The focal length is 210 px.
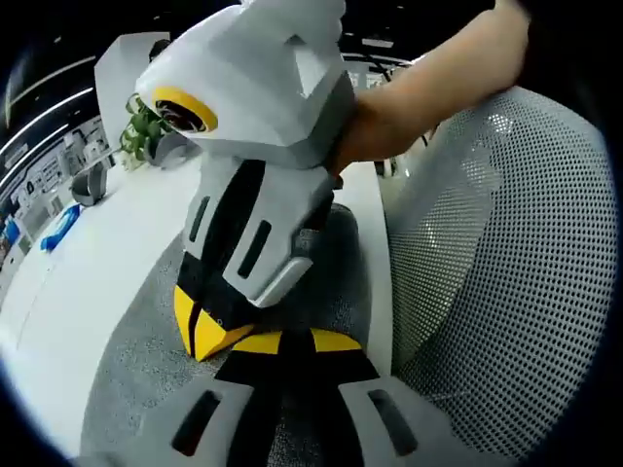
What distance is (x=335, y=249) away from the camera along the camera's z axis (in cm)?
16.4

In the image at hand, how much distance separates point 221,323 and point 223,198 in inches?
2.50

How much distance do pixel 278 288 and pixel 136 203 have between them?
38.4 cm

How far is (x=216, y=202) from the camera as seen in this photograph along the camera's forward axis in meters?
0.10

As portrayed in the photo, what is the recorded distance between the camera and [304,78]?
0.05 metres

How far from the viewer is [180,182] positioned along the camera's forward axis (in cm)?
33.3

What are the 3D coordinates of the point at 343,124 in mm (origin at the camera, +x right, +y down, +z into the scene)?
(17, -48, 78)

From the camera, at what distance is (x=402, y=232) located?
7.37 inches

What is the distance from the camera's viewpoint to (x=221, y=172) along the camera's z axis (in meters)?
0.10

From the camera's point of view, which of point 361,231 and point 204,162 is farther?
point 361,231

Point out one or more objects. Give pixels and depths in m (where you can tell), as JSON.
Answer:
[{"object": "grey towel", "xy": [146, 360]}, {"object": "potted plant", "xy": [144, 131], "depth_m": 0.402}]

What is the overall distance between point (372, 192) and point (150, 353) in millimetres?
300

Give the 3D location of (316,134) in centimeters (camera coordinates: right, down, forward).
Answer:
(0.4, -3.3, 6.1)

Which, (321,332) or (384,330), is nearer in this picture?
(321,332)

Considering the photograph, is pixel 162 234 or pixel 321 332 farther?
pixel 162 234

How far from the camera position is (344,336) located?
0.09 meters

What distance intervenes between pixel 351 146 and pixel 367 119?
0.74 inches

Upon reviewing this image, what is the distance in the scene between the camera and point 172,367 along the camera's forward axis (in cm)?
9.9
